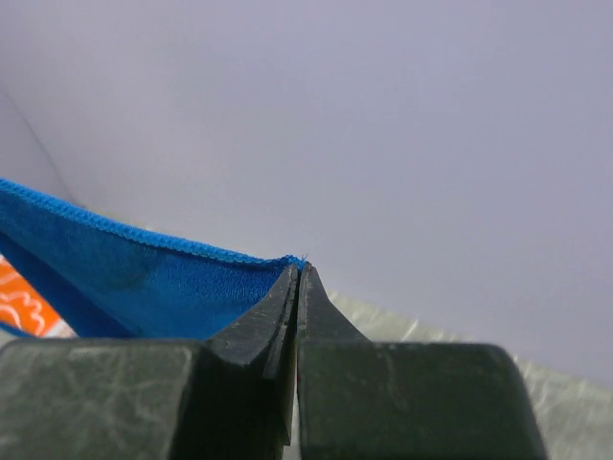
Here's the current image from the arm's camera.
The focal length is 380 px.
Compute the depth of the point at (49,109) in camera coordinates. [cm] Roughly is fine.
70
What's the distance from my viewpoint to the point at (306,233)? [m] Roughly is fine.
0.63
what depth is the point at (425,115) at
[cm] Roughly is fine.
40
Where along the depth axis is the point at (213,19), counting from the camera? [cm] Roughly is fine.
42
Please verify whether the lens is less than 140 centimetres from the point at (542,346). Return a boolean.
True
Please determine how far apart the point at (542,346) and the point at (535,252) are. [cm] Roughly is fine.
20
